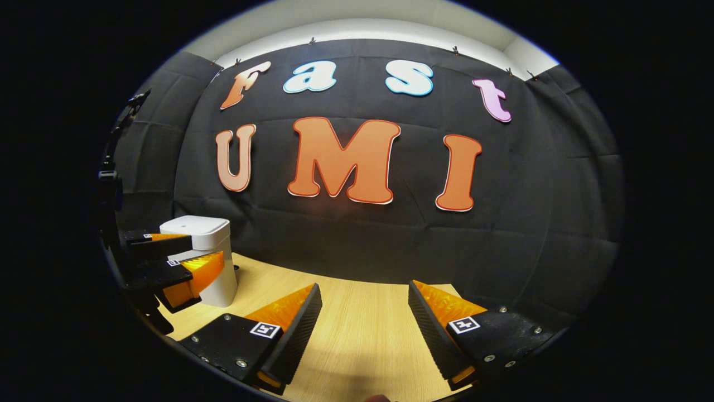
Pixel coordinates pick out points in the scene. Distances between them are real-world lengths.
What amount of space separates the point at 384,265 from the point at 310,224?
0.330 meters

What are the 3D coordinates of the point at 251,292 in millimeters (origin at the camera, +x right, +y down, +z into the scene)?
(-369, 349, 484)

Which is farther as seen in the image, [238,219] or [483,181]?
[238,219]

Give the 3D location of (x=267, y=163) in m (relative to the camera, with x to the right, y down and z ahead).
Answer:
(-0.333, -0.180, 0.597)

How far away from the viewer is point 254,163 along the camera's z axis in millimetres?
603

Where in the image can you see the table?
(357,335)

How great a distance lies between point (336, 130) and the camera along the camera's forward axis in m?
0.542

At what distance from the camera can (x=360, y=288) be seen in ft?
2.078

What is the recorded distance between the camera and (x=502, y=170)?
0.502 m

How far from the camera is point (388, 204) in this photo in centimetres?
57.6

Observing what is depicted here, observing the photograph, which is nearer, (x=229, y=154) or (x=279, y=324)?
(x=279, y=324)

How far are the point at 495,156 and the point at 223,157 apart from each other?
3.649ft

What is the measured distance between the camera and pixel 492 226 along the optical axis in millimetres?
546

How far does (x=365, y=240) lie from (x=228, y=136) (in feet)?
2.531

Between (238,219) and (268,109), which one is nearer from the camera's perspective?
(268,109)

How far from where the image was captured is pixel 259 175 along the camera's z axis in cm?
61.1

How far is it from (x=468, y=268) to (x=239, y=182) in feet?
3.395

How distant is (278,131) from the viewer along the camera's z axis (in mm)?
569
